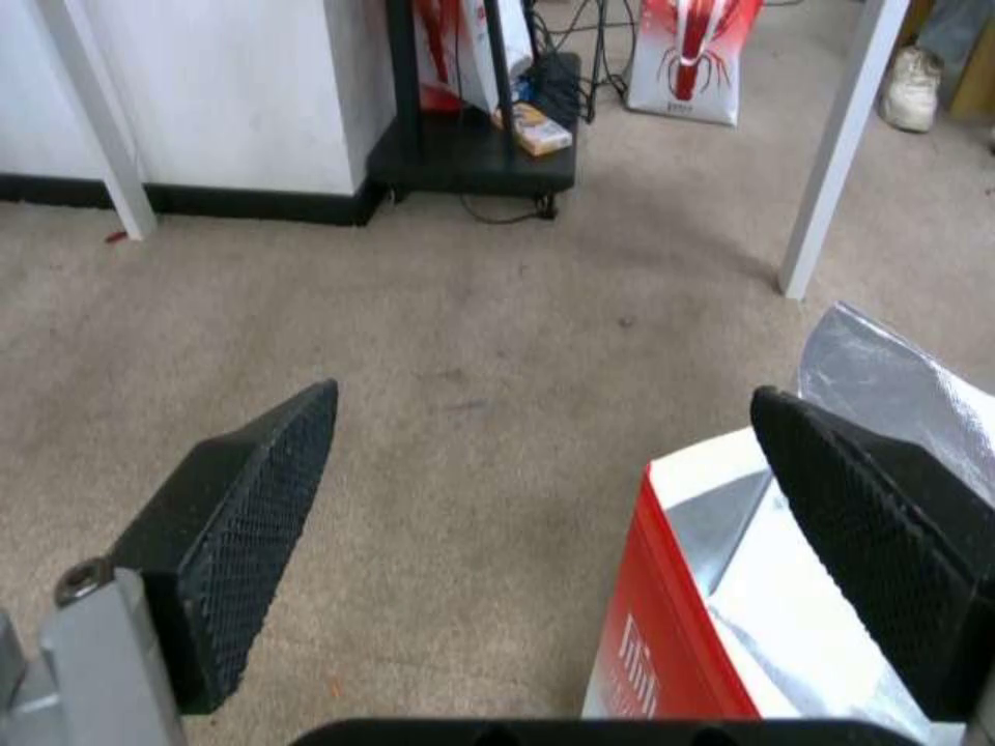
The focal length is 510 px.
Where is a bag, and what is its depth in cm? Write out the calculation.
Location: (689, 45)
Opposite edges: (637, 44), (738, 62)
Apparent size = √((738 − 637)² + (62 − 44)²) = 103 px
Actual size ≈ 25.2 cm
Depth = focal length × actual size ÷ apparent size = 510 × 25.2 ÷ 103 = 124.8 cm
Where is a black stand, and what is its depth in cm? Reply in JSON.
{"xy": [426, 151], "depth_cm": 103.6}
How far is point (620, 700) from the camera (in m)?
0.264
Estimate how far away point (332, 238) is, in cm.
97.9
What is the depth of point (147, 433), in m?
0.669
